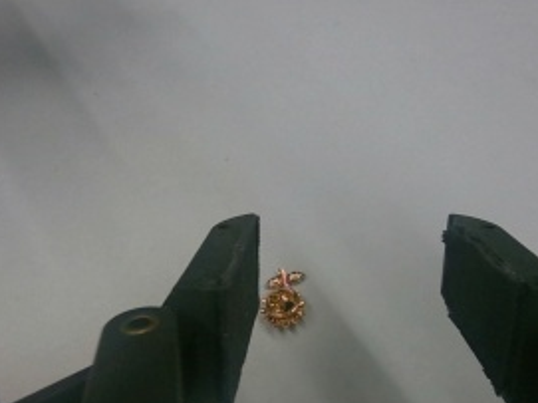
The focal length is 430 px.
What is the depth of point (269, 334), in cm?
13.8
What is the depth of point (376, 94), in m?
0.197
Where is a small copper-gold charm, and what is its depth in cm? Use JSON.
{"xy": [282, 304], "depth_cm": 14.2}
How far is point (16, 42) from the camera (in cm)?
21.4
